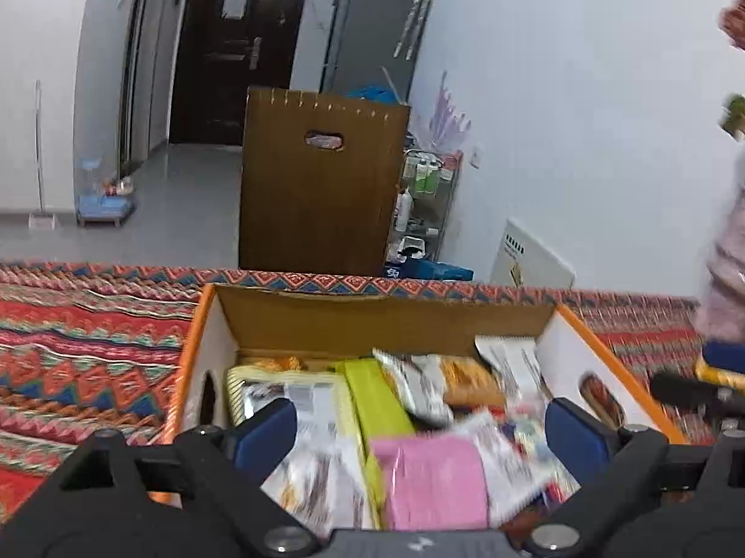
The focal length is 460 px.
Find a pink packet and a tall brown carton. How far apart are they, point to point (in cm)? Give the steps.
Pink packet: at (432, 479), depth: about 26.1 cm
Tall brown carton: at (321, 189), depth: about 104.9 cm
Gap across the image: about 43.0 cm
Depth gap = 104.9 - 26.1 = 78.8 cm
Distance = sqrt(gap across the image^2 + depth gap^2) = sqrt(43.0^2 + 78.8^2) = 89.8 cm
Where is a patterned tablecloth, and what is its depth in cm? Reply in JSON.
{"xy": [58, 374], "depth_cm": 28.9}
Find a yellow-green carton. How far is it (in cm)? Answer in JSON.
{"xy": [378, 406], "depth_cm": 33.0}
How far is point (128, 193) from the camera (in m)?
2.357
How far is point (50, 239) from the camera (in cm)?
185.8
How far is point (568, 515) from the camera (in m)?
0.065
